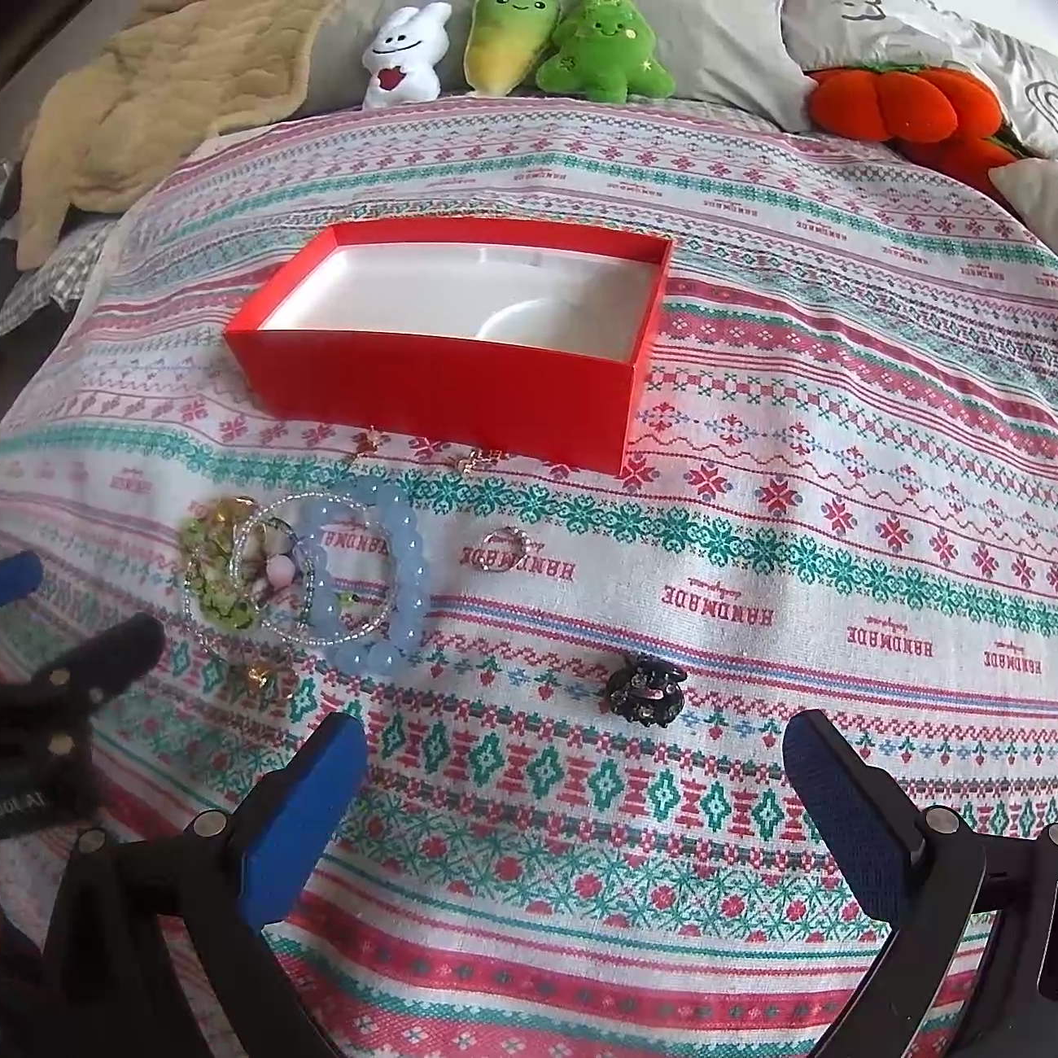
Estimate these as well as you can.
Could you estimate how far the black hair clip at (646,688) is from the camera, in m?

It's about 0.147 m away.

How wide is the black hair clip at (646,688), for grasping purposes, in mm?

roughly 25 mm

